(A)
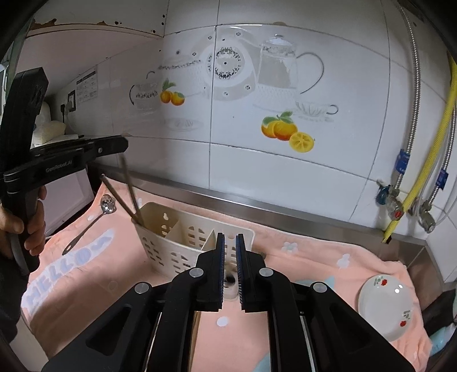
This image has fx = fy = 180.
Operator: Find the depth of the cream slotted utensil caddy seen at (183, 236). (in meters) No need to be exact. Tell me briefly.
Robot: About 0.31 m from the camera.
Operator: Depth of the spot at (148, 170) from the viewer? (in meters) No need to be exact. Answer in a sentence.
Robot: The spot at (148, 170) sits about 0.44 m away.
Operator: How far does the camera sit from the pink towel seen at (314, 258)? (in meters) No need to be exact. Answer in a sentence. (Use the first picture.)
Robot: The camera is 0.35 m from the pink towel seen at (314, 258).
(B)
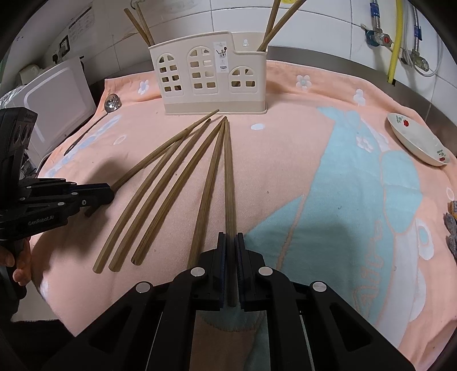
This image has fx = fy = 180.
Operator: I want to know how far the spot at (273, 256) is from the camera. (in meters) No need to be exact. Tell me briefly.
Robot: Somewhere near 0.12 m.
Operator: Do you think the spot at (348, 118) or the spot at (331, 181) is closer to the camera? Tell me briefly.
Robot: Closer: the spot at (331, 181)
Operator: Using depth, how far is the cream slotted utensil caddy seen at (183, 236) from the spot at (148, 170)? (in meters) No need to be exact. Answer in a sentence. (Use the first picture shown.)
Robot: That's roughly 0.24 m.
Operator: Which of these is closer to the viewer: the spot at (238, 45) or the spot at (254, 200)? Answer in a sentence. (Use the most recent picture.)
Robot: The spot at (254, 200) is nearer.
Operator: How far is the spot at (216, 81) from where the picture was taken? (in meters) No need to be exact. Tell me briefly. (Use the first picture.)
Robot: 0.28 m, roughly.
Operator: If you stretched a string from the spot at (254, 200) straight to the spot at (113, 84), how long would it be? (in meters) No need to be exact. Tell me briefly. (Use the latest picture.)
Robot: About 0.56 m apart.
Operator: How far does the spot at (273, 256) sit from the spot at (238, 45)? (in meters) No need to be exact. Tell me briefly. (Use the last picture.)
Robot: About 0.31 m, straight-line.
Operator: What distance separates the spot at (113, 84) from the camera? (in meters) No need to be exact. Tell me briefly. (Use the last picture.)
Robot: About 0.37 m from the camera.
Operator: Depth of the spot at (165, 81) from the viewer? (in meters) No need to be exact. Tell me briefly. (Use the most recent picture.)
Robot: Roughly 0.24 m from the viewpoint.
